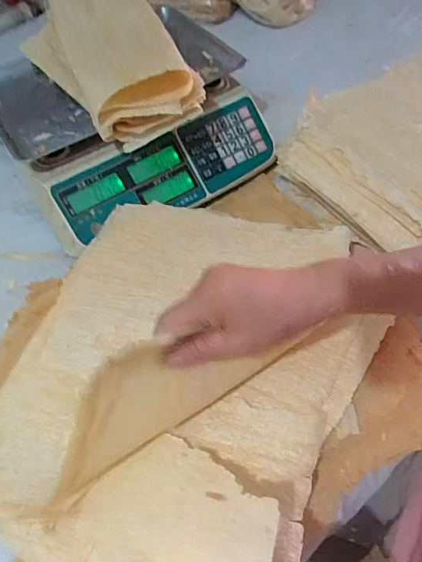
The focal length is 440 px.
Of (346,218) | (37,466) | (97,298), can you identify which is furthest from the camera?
(346,218)

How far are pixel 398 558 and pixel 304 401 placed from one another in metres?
0.215

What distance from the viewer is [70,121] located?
584 millimetres

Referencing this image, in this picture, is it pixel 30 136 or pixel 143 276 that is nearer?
pixel 143 276

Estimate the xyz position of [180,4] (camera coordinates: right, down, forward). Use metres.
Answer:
(-0.057, -0.550, 0.905)

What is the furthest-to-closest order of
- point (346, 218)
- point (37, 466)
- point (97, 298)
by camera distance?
point (346, 218) → point (97, 298) → point (37, 466)

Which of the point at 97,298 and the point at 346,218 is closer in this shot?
the point at 97,298

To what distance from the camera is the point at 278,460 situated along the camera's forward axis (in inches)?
14.57

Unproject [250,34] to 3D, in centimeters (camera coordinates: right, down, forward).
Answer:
(8.0, -47.8, 87.0)

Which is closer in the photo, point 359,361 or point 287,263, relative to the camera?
point 359,361

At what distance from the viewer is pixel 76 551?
34.7cm

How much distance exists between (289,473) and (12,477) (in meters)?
0.241

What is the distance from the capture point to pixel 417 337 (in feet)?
1.484

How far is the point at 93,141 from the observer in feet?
1.856

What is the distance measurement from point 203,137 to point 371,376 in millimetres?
386

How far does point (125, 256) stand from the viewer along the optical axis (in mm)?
510

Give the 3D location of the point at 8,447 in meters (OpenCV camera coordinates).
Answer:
(-0.184, 0.153, 0.416)

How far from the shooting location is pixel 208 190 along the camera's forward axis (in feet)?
1.993

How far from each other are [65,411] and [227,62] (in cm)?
50.3

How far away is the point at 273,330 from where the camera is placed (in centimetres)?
31.1

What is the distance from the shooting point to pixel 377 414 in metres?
0.410

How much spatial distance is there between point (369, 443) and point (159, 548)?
0.700 ft

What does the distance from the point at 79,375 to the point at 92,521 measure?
5.23 inches
